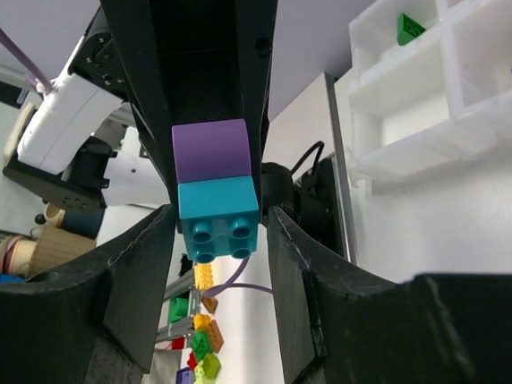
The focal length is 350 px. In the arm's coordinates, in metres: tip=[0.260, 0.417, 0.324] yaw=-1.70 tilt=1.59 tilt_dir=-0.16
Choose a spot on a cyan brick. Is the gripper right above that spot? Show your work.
Cyan brick: pixel (218, 212)
Spot straight below the gripper: (219, 211)
Offset right in the image ≈ 0.008 m
Offset up in the image ≈ -0.007 m
Image right, in the arm's axes = (cos(yaw), sin(yaw)) = (cos(-1.70), sin(-1.70)) = (-0.129, -0.992)
Image up, in the arm's axes = (-sin(yaw), cos(yaw)) = (0.992, -0.129)
Move = offset right * image right + offset up * image up = 0.008 * (-0.129, -0.992) + (-0.007) * (0.992, -0.129) = (-0.008, -0.007) m
New position = tip + move = (0.260, 0.417) + (-0.008, -0.007) = (0.252, 0.410) m
Distance to move = sqrt((-0.008)^2 + (-0.007)^2) = 0.011 m
Lined up (within 0.02 m)? 0.011 < 0.02, so yes
